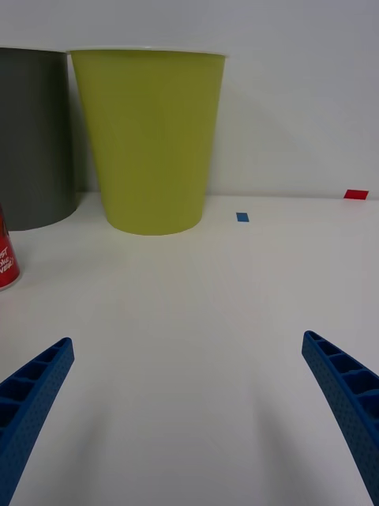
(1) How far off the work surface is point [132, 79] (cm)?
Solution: 20.0 cm.
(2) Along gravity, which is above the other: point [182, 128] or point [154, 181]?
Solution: Point [182, 128].
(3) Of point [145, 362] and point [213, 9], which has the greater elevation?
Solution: Point [213, 9].
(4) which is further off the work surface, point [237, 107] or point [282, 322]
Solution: Point [237, 107].
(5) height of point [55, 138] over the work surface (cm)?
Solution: 12.3 cm.
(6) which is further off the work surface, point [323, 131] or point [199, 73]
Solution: Point [199, 73].
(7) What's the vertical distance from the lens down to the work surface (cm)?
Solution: 20.9 cm.
